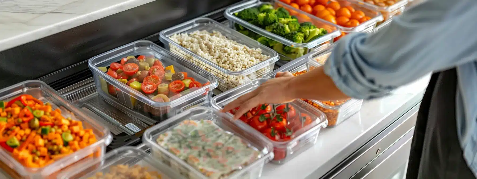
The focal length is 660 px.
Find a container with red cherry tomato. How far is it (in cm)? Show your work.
Position in the image: (150, 80)
Endpoints: (90, 68), (211, 92)
Apparent span = sqrt((211 - 90)^2 + (92 - 68)^2) = 123 px
Physical span ≈ 19.5 cm
Depth = focal length * physical span / apparent span = 660 * 19.5 / 123 = 104.6 cm
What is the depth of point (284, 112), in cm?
97.6
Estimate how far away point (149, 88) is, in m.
1.02
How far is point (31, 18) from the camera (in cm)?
99.7
